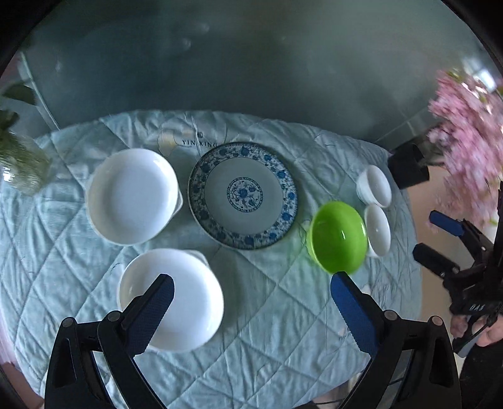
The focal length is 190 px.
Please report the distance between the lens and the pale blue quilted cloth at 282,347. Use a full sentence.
Measured from the camera, the pale blue quilted cloth at 282,347 is 12.4 in away.
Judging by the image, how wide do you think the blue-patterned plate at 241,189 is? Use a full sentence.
In reality, the blue-patterned plate at 241,189 is 8.0 in wide.
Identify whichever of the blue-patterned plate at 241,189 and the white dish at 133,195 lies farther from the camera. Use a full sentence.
Of the blue-patterned plate at 241,189 and the white dish at 133,195, the one farther from the camera is the blue-patterned plate.
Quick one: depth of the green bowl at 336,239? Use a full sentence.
The distance between the lens and the green bowl at 336,239 is 15.5 in.
